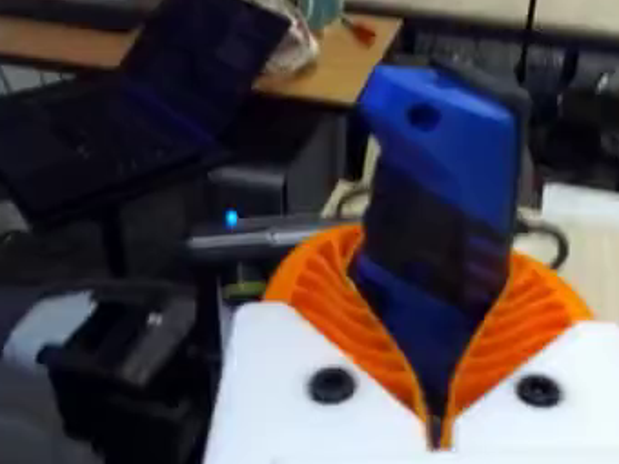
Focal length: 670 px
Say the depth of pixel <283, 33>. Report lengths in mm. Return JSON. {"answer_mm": 903}
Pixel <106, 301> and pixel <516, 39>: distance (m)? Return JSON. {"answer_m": 1.681}
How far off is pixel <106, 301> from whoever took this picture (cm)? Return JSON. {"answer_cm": 39.2}
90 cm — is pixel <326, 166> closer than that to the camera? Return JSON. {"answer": false}
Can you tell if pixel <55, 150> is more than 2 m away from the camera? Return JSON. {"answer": false}
